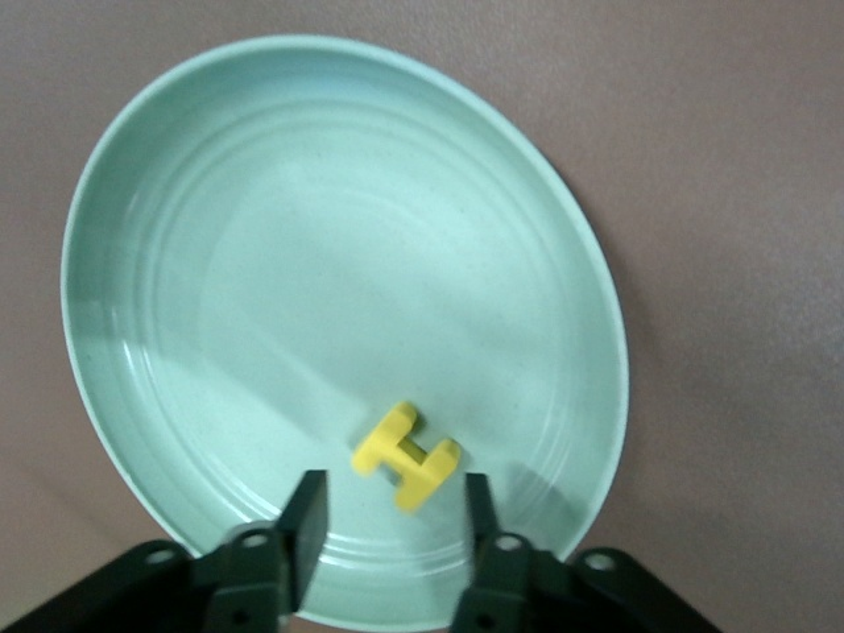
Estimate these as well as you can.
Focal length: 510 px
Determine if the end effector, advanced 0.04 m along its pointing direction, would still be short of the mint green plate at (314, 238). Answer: No
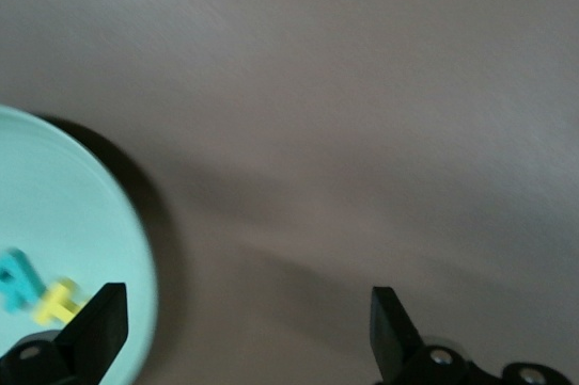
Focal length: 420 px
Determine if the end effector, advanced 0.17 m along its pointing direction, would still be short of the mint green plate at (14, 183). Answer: No
